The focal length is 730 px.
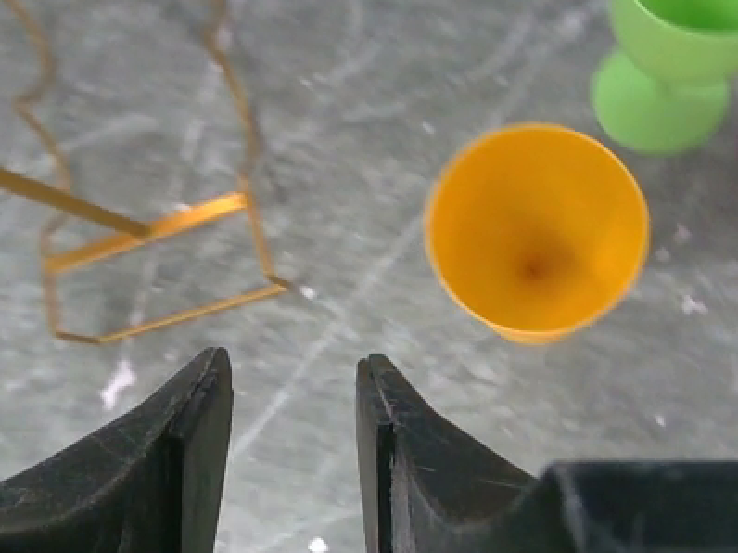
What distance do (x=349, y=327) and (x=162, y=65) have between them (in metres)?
0.24

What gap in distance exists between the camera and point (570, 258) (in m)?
0.39

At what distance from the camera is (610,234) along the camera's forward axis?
323mm

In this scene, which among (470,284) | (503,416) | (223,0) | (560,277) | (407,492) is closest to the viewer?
(407,492)

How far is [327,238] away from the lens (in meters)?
0.48

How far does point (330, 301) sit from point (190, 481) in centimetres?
37.9

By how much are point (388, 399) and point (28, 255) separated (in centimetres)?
49.0

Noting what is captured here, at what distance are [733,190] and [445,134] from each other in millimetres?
170

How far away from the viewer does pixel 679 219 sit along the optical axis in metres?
0.43

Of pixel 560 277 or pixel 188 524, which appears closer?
pixel 188 524

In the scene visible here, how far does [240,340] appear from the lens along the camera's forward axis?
48.3cm

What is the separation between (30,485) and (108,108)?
498 millimetres

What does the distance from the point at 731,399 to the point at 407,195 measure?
0.22 meters

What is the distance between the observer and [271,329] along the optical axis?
1.571ft

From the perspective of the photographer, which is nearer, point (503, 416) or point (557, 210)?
point (557, 210)

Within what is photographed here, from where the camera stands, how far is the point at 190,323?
49.2 cm

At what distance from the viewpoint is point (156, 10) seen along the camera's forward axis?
53.0cm

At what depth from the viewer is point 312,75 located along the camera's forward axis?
49.6 cm

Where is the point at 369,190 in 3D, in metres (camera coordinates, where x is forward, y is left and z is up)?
(0.477, 0.000, 0.056)

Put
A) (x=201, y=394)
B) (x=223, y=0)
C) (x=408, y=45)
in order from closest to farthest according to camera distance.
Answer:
(x=201, y=394)
(x=408, y=45)
(x=223, y=0)

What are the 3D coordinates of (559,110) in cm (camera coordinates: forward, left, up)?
(45.7, -11.7, 10.2)

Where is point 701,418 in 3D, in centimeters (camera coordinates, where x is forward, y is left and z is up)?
(41.8, -18.6, -7.9)
